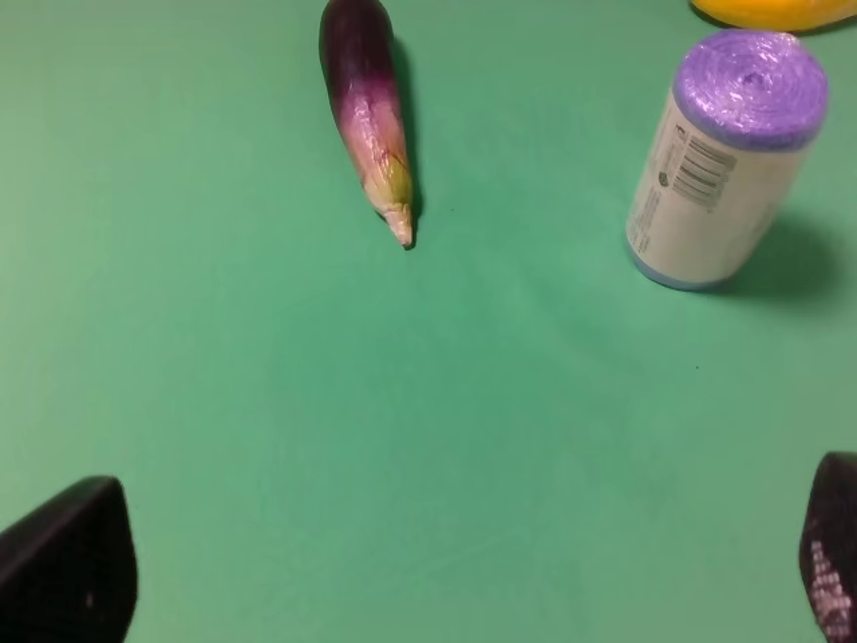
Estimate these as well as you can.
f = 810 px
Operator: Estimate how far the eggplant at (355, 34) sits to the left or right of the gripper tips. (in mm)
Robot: left by 46 mm
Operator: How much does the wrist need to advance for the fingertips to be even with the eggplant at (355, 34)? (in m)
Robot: about 0.377 m
